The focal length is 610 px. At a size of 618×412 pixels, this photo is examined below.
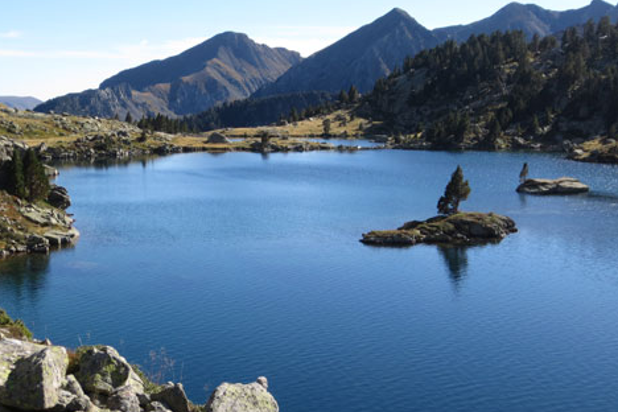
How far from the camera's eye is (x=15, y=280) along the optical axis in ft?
260

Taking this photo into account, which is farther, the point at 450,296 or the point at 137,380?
the point at 450,296

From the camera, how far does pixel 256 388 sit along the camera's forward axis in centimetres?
3384

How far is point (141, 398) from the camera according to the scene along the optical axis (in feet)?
110

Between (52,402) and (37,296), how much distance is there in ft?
167

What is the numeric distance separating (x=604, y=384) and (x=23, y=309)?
2315 inches

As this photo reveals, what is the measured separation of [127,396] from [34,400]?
6151 millimetres

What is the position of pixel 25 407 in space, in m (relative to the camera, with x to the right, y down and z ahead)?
(-12.22, 8.66, 26.58)

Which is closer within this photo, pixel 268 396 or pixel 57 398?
pixel 57 398

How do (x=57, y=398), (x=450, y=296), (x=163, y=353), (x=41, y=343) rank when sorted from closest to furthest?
(x=57, y=398) → (x=41, y=343) → (x=163, y=353) → (x=450, y=296)

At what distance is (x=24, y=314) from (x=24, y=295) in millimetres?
7886

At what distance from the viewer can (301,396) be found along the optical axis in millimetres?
48181

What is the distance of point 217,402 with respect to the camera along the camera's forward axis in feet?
103

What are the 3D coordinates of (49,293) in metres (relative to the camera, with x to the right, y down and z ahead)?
(-31.46, 10.61, 74.21)

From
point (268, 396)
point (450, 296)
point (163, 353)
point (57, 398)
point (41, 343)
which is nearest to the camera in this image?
point (57, 398)

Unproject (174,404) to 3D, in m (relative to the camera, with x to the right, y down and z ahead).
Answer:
(-7.27, 10.75, 33.46)

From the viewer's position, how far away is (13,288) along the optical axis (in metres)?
76.0

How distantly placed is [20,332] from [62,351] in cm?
1782

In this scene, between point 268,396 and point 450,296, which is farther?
point 450,296

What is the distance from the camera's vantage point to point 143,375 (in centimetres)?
4362

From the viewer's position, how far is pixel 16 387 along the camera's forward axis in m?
26.7

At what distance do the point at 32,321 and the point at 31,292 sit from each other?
11.2m

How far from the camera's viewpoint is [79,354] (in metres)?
35.7
